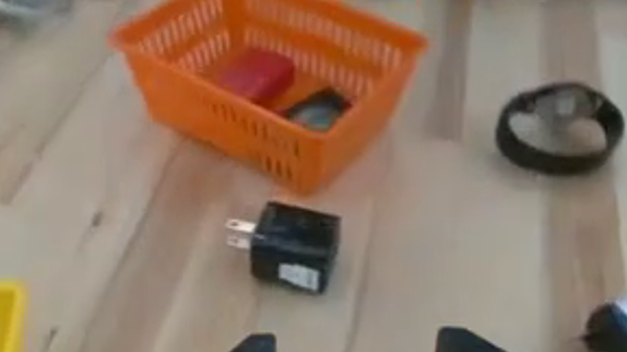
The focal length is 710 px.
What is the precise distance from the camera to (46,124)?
439mm

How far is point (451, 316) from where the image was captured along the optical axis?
1.121ft

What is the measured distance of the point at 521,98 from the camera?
42.8 centimetres

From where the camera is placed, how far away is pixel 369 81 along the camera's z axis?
447 millimetres

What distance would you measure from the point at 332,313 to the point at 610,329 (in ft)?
0.417

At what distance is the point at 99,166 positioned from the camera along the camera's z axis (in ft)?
1.352

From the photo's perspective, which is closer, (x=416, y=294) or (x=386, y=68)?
(x=416, y=294)

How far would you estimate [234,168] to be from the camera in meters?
0.413

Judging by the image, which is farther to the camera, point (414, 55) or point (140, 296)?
point (414, 55)

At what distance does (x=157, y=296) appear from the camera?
34.6 cm

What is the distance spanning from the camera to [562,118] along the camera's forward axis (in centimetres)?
43.8

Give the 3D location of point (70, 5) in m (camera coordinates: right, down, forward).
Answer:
(-0.182, -0.127, 0.537)

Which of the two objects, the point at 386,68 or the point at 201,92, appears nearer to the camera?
the point at 201,92

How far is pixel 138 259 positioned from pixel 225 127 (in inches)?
3.49

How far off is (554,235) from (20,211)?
0.291 m

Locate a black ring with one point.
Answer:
(560,129)

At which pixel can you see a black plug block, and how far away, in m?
(294, 246), 0.332 m

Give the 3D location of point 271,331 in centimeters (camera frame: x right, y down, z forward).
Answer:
(-2.1, 7.5, 33.2)

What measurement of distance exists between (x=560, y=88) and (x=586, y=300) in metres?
0.138
